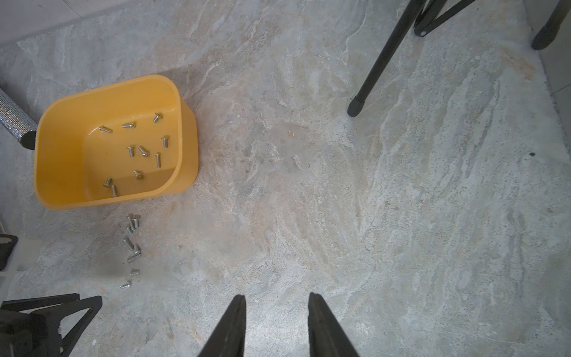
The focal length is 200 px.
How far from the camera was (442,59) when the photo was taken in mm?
288

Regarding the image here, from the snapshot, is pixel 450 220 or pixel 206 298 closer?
pixel 450 220

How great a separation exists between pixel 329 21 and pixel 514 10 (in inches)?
9.85

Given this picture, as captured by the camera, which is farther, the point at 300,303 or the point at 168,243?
the point at 168,243

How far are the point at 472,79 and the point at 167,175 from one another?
47.7cm

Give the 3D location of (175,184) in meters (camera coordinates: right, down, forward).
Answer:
(-0.140, -0.005, 0.278)

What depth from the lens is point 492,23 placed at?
283mm

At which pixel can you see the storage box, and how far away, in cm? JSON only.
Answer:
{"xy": [61, 139], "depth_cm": 33.7}

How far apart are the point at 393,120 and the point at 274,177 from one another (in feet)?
0.622

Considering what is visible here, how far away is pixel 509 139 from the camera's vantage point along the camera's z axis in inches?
10.35

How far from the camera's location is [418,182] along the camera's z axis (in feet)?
0.903

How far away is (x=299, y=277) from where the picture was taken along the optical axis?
0.938ft

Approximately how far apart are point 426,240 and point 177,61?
1.589 feet

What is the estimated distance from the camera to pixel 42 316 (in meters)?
0.206

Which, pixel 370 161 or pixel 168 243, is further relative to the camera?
pixel 168 243

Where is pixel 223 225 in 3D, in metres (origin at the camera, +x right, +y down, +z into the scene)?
(-0.084, 0.054, 0.314)

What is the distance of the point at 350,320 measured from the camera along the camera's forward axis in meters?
0.268

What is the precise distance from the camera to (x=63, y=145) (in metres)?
0.340
